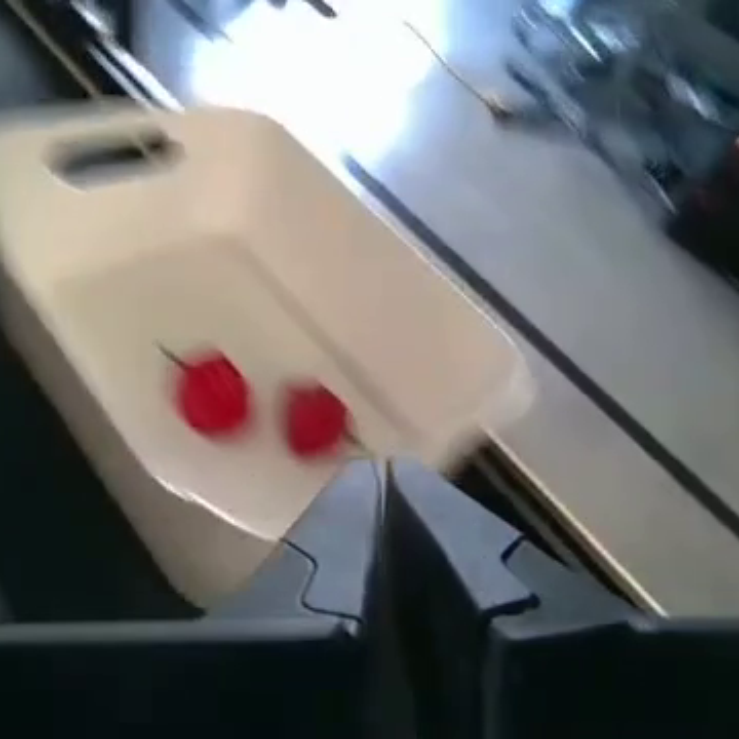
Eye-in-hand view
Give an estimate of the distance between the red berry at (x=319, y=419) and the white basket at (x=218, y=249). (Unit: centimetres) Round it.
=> They're about 12 cm apart.
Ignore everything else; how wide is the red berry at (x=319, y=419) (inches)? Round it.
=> Best guess: 1 in.
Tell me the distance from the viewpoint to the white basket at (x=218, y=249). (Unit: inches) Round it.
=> Its depth is about 14 in.
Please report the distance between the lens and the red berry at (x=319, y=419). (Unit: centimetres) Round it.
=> The depth is 28 cm.
